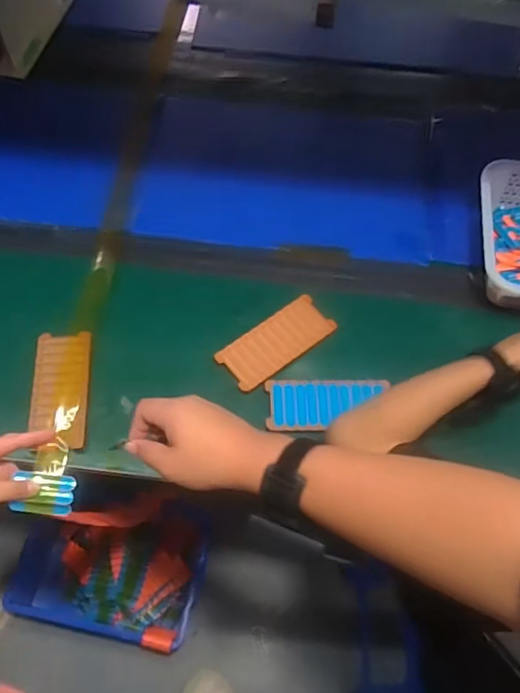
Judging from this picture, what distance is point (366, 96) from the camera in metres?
1.094

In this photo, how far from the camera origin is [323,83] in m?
1.099

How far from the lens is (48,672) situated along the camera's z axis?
1236mm

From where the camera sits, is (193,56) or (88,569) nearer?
(193,56)

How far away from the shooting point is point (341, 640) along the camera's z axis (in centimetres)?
127.1

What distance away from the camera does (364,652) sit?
1245 mm

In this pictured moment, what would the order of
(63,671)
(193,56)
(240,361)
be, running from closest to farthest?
(240,361) → (193,56) → (63,671)

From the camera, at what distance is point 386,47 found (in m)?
1.037

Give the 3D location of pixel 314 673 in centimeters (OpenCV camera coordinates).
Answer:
(12.9, 76.9, 125.8)

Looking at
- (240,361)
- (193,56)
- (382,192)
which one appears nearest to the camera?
(240,361)

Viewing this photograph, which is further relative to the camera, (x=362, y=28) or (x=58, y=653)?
(x=58, y=653)

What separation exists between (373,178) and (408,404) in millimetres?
529

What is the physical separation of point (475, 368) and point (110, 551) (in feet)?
3.181

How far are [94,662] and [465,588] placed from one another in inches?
47.26

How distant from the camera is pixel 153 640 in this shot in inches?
46.14

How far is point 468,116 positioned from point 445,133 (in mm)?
48

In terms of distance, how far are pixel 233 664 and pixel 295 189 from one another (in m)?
1.086

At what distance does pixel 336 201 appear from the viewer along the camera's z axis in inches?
41.53

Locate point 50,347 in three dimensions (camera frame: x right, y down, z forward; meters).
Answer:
(-0.302, 0.002, 0.790)

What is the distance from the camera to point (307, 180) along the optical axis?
1.073 metres

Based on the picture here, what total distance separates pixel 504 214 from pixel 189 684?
45.83 inches

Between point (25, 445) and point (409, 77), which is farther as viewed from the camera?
point (409, 77)

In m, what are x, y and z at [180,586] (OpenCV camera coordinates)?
(-0.185, 0.556, 1.250)
